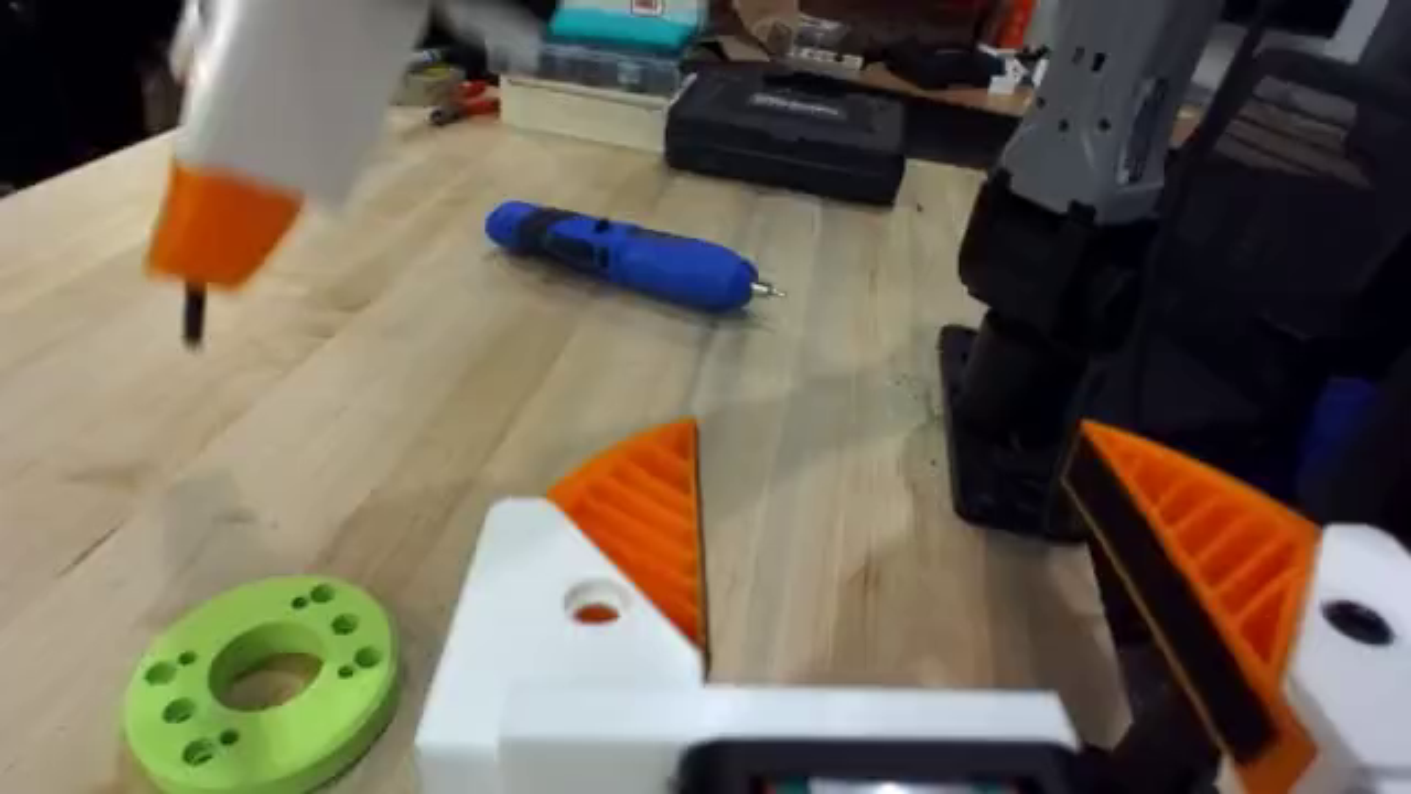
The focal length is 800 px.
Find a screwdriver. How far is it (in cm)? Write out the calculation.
Location: (629, 250)
Edges: (488, 218), (771, 295)
Size in the image = sqrt((771 - 488)^2 + (295 - 218)^2) = 293 px
Physical size ≈ 21.7 cm
Distance = focal length * physical size / size in the image = 800 * 21.7 / 293 = 59.2 cm
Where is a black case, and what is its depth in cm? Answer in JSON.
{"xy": [783, 122], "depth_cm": 78.5}
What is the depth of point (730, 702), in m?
0.09
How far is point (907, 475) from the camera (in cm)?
44.9
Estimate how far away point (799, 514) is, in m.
0.41
